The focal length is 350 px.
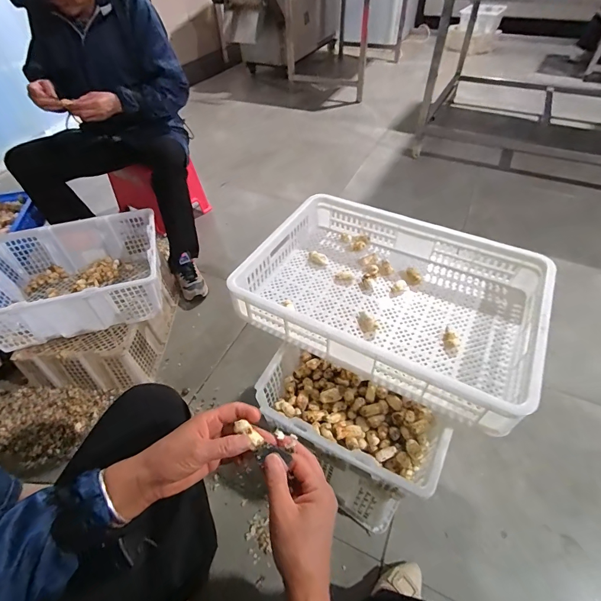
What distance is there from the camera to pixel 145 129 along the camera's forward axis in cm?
118.5

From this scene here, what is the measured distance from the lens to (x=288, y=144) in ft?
7.205

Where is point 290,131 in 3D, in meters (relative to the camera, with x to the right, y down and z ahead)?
(-0.064, -1.103, 2.255)

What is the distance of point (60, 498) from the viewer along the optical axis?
0.352 meters

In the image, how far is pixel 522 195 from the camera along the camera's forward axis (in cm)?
177.9

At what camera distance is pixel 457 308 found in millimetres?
791

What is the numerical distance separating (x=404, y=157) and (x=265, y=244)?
1.643 metres

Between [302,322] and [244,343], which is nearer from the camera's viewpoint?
[302,322]

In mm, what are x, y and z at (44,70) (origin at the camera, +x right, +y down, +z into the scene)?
(-832, -746, 1124)

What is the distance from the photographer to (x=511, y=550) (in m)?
0.774

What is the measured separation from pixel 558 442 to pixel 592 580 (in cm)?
28.6

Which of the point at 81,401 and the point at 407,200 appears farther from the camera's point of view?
the point at 407,200

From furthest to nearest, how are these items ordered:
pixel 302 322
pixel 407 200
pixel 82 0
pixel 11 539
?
1. pixel 407 200
2. pixel 82 0
3. pixel 302 322
4. pixel 11 539

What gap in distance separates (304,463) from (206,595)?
59.1 cm

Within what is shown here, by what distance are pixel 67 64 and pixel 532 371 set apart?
60.03 inches

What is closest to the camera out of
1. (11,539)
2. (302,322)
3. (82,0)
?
(11,539)

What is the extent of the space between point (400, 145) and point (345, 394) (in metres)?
1.922

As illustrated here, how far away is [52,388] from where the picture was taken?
3.359ft

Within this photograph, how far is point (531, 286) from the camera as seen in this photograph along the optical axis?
0.816m

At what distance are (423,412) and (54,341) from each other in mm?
983

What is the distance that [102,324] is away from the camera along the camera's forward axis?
0.986 meters

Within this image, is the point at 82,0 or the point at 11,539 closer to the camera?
the point at 11,539

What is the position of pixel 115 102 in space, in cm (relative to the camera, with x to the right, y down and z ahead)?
(-56.6, -60.7, 106.0)
